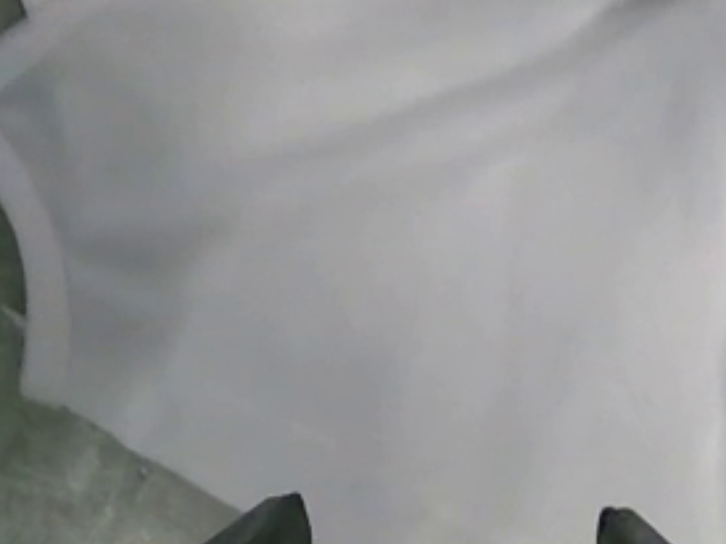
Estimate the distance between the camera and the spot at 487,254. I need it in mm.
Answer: Around 283 millimetres
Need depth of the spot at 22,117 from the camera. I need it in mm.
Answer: Around 230 millimetres
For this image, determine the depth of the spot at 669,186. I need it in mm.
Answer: Around 311 millimetres
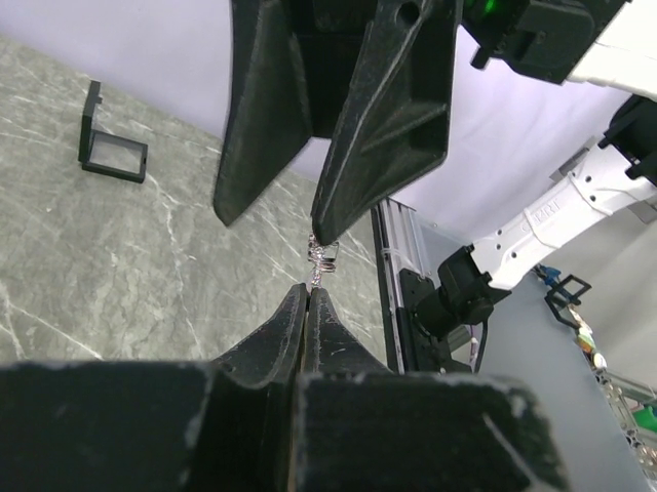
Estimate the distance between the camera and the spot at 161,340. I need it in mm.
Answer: Around 394 millimetres
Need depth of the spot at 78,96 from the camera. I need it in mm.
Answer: Around 543 millimetres
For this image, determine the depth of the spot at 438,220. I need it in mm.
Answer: Around 865 millimetres
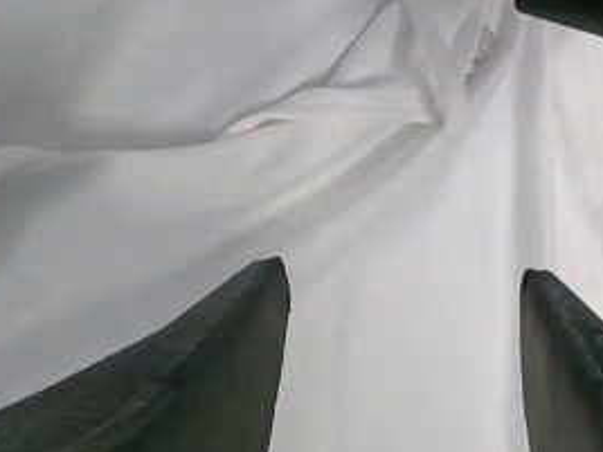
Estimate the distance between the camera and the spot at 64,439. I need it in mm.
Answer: Around 81 millimetres
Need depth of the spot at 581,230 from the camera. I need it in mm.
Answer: Around 364 millimetres
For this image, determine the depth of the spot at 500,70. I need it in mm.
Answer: Around 331 millimetres
